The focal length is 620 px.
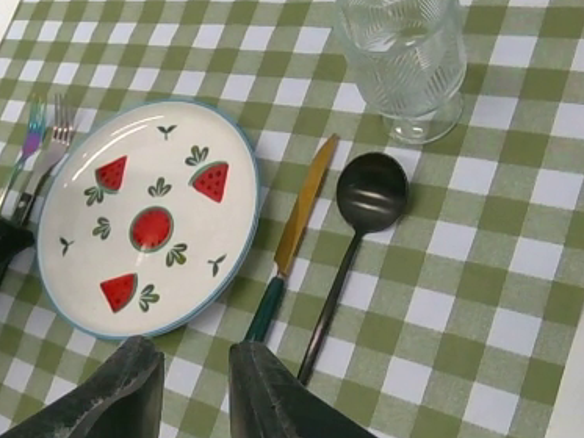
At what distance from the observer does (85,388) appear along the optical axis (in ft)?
0.323

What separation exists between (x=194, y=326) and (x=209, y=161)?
0.435ft

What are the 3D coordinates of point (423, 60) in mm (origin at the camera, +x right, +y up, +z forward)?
(72, 88, 365)

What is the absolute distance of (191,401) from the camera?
0.426 m

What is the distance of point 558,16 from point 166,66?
0.309 m

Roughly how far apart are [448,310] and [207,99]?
26.6cm

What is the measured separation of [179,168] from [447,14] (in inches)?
9.35

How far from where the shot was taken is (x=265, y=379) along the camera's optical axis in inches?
4.26

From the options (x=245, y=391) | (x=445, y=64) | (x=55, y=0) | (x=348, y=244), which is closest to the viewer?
(x=245, y=391)

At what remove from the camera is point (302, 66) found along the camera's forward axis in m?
0.508

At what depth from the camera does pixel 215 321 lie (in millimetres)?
445

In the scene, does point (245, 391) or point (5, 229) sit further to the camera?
point (5, 229)

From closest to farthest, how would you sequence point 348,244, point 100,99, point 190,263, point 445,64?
point 445,64 → point 348,244 → point 190,263 → point 100,99

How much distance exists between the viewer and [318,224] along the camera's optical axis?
0.450 m

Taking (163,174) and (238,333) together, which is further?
(163,174)

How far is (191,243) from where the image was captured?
1.537 ft

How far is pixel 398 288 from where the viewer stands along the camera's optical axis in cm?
41.4

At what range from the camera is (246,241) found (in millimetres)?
439

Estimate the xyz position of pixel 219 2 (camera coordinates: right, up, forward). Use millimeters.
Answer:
(-66, 194, 565)

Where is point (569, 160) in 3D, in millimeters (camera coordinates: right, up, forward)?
(171, 35, 413)

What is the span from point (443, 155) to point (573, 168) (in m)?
0.078

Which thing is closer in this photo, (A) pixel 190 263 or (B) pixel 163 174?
(A) pixel 190 263
